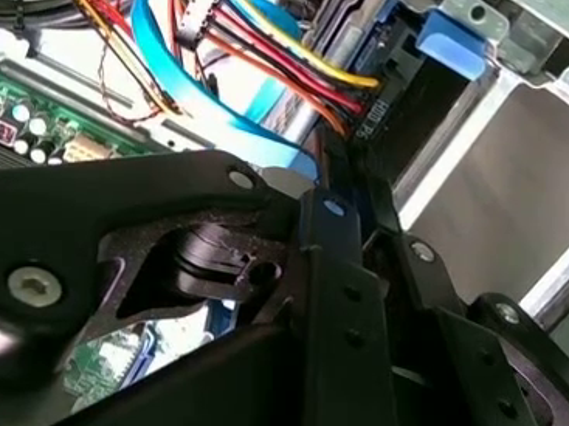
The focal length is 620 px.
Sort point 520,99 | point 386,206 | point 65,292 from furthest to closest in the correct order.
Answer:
point 520,99
point 386,206
point 65,292

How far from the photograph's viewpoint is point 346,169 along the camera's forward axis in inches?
5.73

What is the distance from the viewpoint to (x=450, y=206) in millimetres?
296

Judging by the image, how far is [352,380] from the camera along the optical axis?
0.255ft

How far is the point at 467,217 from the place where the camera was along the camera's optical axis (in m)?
0.27

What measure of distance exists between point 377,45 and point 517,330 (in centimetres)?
8.1

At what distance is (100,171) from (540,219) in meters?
0.17

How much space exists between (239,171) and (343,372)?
5.0 cm

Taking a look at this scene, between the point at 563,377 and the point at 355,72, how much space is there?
3.56 inches

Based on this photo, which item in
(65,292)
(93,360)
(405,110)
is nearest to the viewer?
(65,292)

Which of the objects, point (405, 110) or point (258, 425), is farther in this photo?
point (405, 110)

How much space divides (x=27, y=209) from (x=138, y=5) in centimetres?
8.8

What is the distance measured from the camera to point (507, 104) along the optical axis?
0.28 m

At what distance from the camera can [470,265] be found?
0.25 m

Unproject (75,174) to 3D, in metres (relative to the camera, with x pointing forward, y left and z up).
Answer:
(0.093, 0.032, 0.006)

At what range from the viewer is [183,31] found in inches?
5.79

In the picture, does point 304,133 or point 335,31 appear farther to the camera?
point 335,31

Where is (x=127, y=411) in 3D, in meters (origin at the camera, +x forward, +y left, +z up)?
(0.069, 0.018, -0.022)

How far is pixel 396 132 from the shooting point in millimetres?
164

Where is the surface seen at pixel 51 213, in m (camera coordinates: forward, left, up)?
(0.083, 0.031, 0.000)

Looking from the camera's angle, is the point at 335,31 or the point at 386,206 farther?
the point at 335,31

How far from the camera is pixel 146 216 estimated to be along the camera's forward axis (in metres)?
0.09
